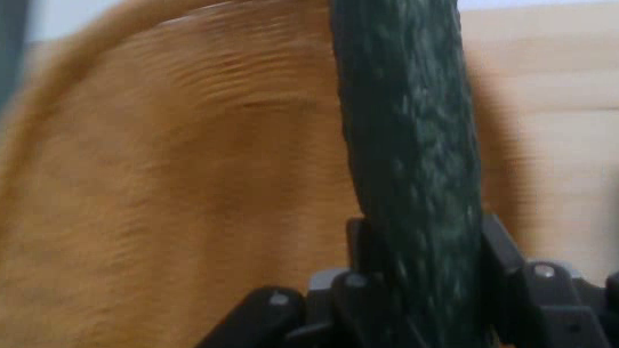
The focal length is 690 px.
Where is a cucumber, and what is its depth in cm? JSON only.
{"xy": [395, 21], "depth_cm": 15.1}
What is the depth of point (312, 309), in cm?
14.0
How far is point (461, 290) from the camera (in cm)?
15.2
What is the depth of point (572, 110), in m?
0.392
